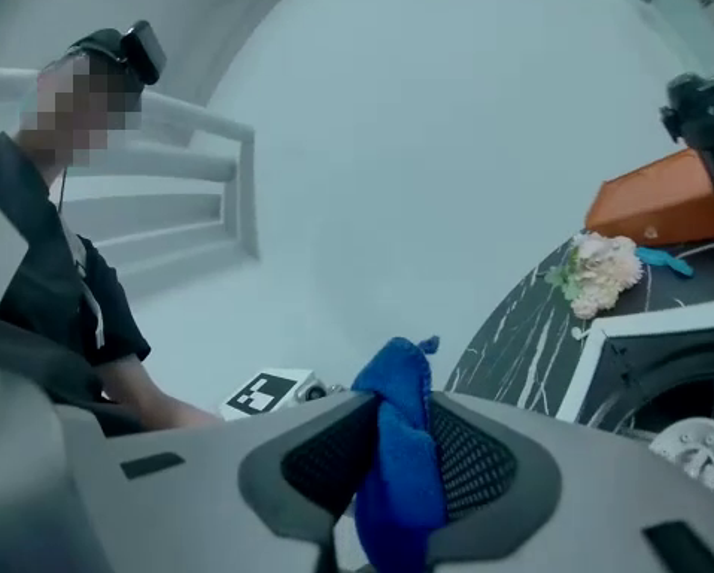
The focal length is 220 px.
Prompt: Which sits in front relative to the camera, the point at (441, 478) or the point at (552, 254)? Reply in plain English.
Response: It's the point at (441, 478).

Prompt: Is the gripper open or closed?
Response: Closed on something

Prompt: From this vantage point, how far off is the cloth at (398, 409), in mm? Reply in plain English.
Response: 97 millimeters from the camera.

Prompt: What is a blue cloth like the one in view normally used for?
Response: Wiping and cleaning

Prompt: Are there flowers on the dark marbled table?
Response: Yes, there are pale flowers on the table.

Prompt: How far is it from the point at (485, 454) over to the point at (608, 248), in mm? Reply in plain English.
Response: Around 372 millimeters.

